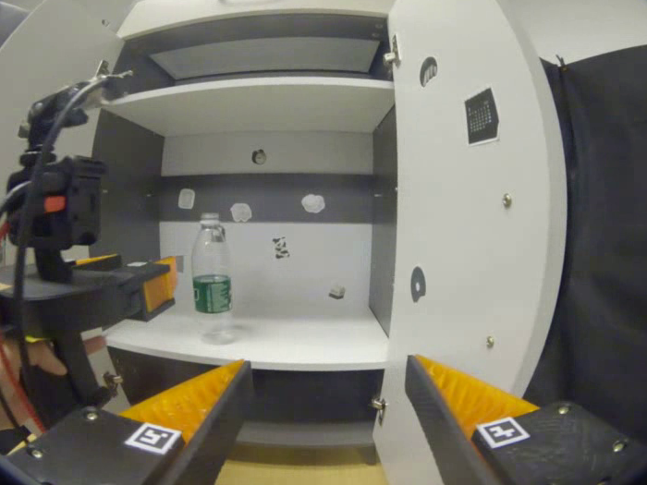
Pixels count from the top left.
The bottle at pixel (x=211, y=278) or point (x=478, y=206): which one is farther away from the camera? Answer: The bottle at pixel (x=211, y=278)
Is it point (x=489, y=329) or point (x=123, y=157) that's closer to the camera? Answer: Point (x=489, y=329)
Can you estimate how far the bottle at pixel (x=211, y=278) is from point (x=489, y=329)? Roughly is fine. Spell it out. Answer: Thirty-nine centimetres
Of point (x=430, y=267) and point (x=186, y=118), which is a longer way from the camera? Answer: Point (x=186, y=118)
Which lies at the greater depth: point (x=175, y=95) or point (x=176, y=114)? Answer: Point (x=176, y=114)
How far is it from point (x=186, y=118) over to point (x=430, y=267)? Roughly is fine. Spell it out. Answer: Fifty-two centimetres
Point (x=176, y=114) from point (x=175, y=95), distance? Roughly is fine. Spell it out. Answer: Nine centimetres
